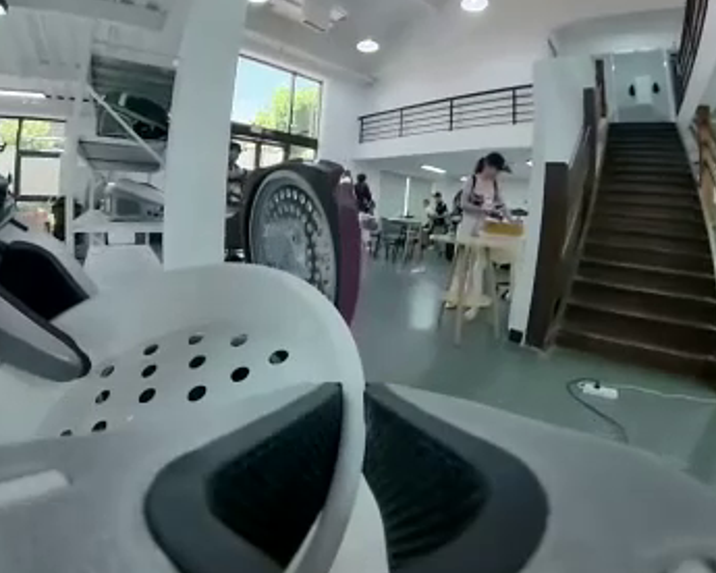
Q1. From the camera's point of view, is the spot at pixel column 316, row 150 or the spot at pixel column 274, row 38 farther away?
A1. The spot at pixel column 316, row 150, I'd say.

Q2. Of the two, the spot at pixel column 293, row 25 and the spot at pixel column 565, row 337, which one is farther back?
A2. The spot at pixel column 293, row 25 is more distant.

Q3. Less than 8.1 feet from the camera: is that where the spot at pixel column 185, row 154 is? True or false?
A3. True.

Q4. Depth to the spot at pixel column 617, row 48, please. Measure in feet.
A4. I'd say 11 feet.

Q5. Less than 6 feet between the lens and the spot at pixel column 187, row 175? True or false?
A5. True.

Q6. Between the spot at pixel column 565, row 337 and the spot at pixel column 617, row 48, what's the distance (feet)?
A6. Just about 18 feet.

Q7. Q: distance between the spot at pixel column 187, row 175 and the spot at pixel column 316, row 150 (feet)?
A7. Roughly 20 feet in a straight line.

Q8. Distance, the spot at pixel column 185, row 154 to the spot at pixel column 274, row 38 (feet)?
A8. Looks like 19 feet.

